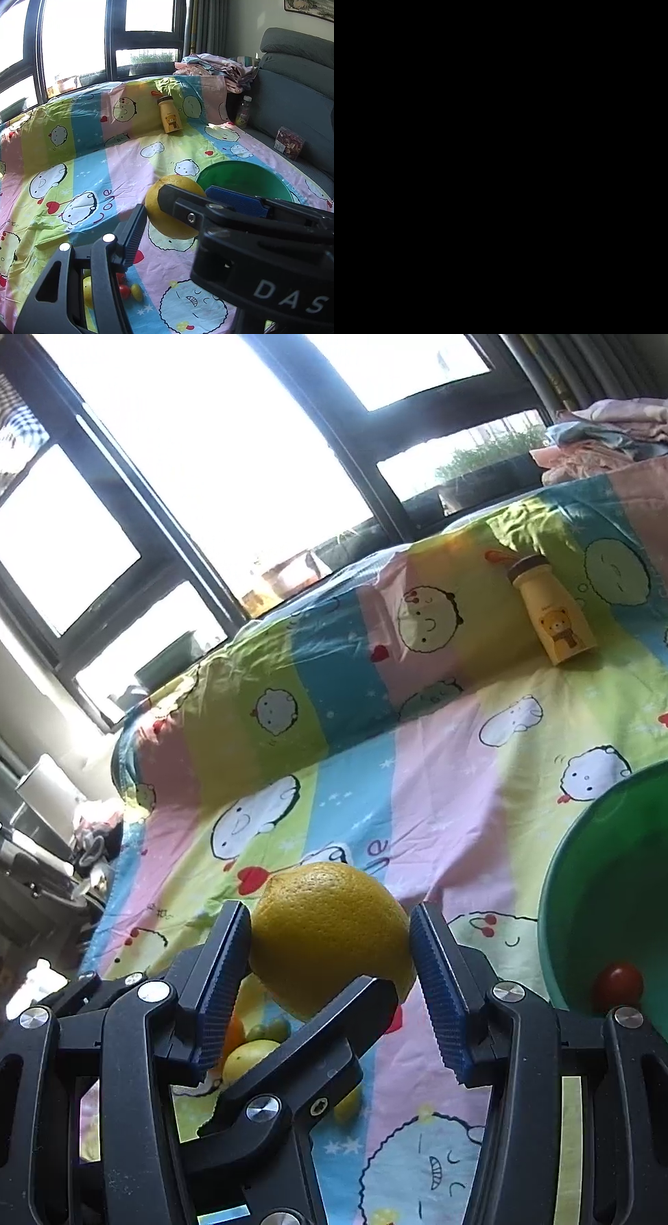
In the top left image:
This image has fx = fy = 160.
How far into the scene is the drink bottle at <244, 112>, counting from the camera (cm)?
Estimated at 64.4 cm.
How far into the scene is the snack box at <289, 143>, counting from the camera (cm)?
Estimated at 47.3 cm.
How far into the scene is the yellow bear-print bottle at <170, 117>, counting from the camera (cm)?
Estimated at 54.5 cm.
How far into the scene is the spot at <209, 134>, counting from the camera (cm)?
Estimated at 58.9 cm.
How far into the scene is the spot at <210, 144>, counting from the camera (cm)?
Estimated at 52.8 cm.
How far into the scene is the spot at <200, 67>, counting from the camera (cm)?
Estimated at 64.5 cm.
